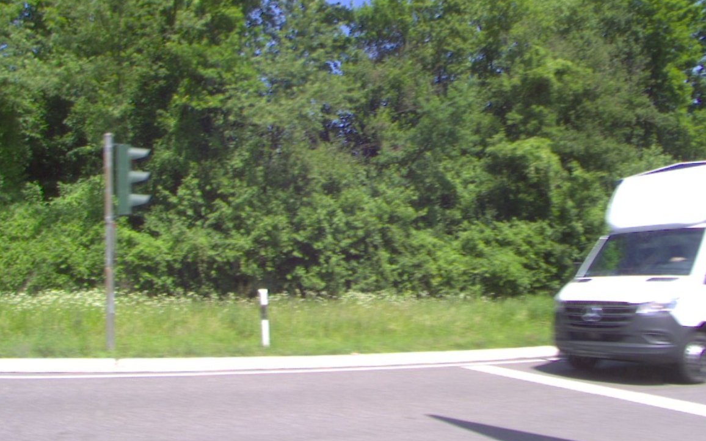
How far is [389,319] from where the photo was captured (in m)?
14.6

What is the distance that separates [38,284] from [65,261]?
1.08m

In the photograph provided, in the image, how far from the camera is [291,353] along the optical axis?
32.3ft

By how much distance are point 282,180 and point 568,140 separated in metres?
16.2

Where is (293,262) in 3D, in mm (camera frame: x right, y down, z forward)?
(-2182, 1502, 21803)

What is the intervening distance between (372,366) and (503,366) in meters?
2.22

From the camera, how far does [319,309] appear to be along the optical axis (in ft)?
56.9

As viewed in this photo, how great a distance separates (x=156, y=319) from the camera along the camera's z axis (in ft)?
45.1

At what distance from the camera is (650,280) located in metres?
8.64

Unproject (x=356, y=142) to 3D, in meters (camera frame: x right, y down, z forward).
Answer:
(0.16, -3.68, 29.73)

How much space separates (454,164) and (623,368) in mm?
17489

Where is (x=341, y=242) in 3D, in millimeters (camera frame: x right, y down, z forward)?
(-431, 781, 22088)

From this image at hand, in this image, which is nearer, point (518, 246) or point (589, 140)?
point (518, 246)

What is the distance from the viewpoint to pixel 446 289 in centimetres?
2259

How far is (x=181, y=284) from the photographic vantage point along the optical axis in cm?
2075

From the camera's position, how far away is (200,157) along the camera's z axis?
22063mm

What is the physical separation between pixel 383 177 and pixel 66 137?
12.9m

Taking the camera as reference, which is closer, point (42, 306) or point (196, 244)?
point (42, 306)

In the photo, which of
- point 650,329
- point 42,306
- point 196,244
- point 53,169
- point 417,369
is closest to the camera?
point 650,329

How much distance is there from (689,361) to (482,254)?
52.9 feet

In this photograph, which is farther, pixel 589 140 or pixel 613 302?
pixel 589 140

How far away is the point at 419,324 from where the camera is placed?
15.6 metres

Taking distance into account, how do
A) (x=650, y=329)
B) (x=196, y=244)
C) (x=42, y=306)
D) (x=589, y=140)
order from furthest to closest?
(x=589, y=140) → (x=196, y=244) → (x=42, y=306) → (x=650, y=329)
